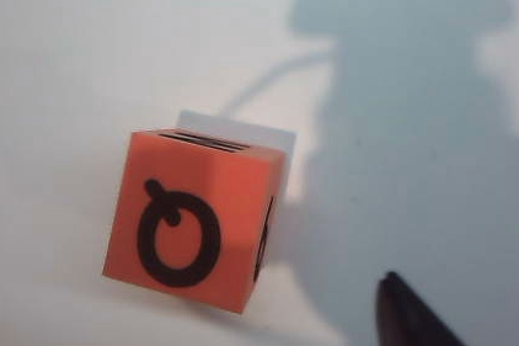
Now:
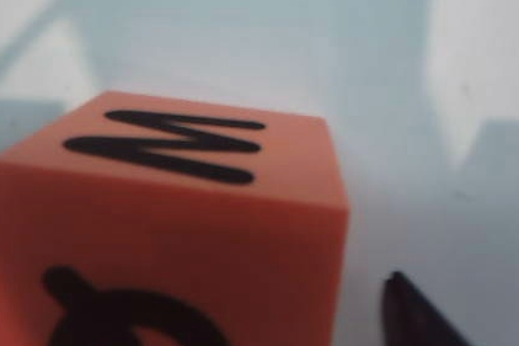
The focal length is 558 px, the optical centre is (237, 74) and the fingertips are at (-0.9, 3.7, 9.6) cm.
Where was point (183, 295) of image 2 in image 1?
[200, 191]
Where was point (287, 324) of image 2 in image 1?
[243, 209]
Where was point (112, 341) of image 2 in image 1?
[169, 214]
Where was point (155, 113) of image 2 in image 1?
[200, 136]
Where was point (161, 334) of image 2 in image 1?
[190, 212]
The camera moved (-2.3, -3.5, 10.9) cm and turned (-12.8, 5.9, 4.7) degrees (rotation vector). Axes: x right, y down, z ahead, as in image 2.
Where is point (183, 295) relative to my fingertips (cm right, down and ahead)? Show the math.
In image 1: (200, 191)
Lens distortion: small
Corrected for the turn = (200, 191) rotated by (12.8, -5.9, -4.7) degrees = (148, 70)
Disparity in y = 70 - 295 = -225 px
Pixels from centre = 70 - 74 = -4 px
Depth = (focal length * move down - pixels from centre * move ahead) / disparity = (558 * (-3.5) - (-4) * 10.9) / (-225) = (-1953 - (-43.6)) / (-225) = -1909.4 / (-225) = 8.5 cm
Right of the camera = (x - centre x) * depth / focal length = (183 - 237) * 8.5 / 558 = -0.8 cm
Down from the camera = (y - centre y) * depth / focal length = (295 - 74) * 8.5 / 558 = 3.4 cm
From the fingertips = (right, down, depth) - fingertips = (-0.8, 3.4, 8.5) - (-0.9, 3.7, 9.6) = (0.1, -0.3, -1.1) cm
Would the fingertips close on that exact spot? yes
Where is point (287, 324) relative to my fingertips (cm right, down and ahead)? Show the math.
In image 1: (243, 209)
Lens distortion: small
Corrected for the turn = (243, 209) rotated by (12.8, -5.9, -4.7) degrees = (192, 83)
Disparity in y = 83 - 324 = -241 px
Pixels from centre = 83 - 74 = 9 px
Depth = (focal length * move down - pixels from centre * move ahead) / disparity = (558 * (-3.5) - 9 * 10.9) / (-241) = (-1953 - 98.1) / (-241) = -2051.1 / (-241) = 8.5 cm
Right of the camera = (x - centre x) * depth / focal length = (287 - 237) * 8.5 / 558 = 0.8 cm
Down from the camera = (y - centre y) * depth / focal length = (324 - 74) * 8.5 / 558 = 3.8 cm
From the fingertips = (right, down, depth) - fingertips = (0.8, 3.8, 8.5) - (-0.9, 3.7, 9.6) = (1.7, 0.1, -1.1) cm
Would the fingertips close on that exact spot? yes
